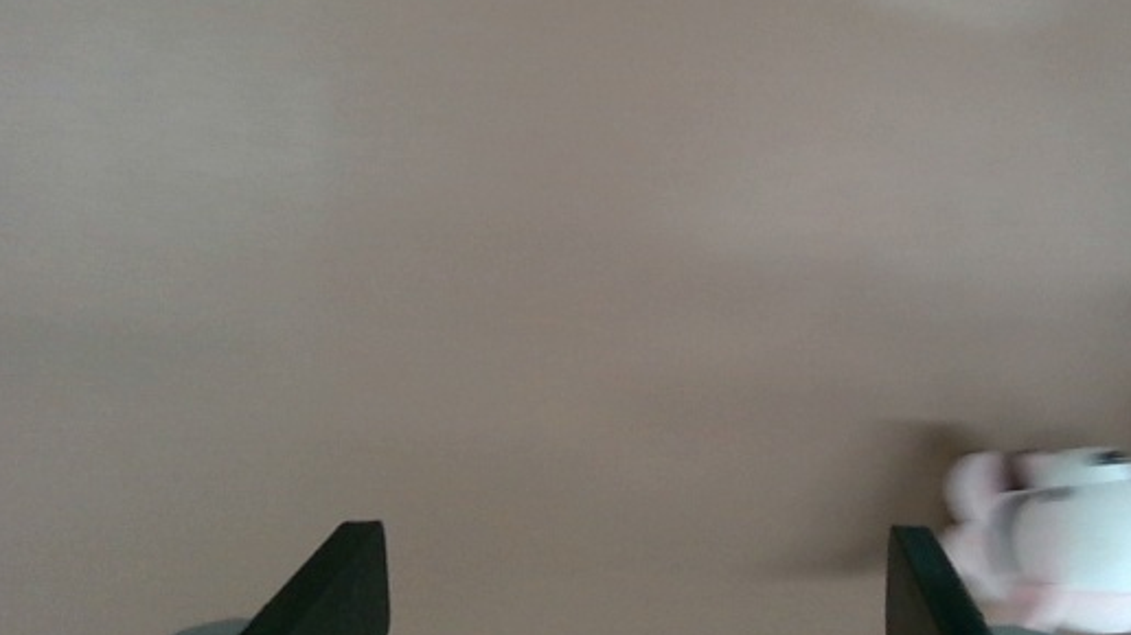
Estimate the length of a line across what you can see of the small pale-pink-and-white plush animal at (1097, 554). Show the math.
Physical span ≈ 10.9 cm
Endpoints: (1097, 449), (1097, 631)
Span in the image = 631 − 449 = 182 px
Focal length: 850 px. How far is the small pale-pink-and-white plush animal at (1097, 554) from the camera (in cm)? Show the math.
Distance from the camera = focal length × physical span ÷ span in the image = 850 × 10.9 ÷ 182 = 50.9 cm
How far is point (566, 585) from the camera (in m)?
0.595
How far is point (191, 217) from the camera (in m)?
0.525
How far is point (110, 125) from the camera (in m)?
0.512
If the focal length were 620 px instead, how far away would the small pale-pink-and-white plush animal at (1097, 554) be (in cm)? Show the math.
Distance from the camera = focal length × physical span ÷ span in the image = 620 × 10.9 ÷ 182 = 37.1 cm
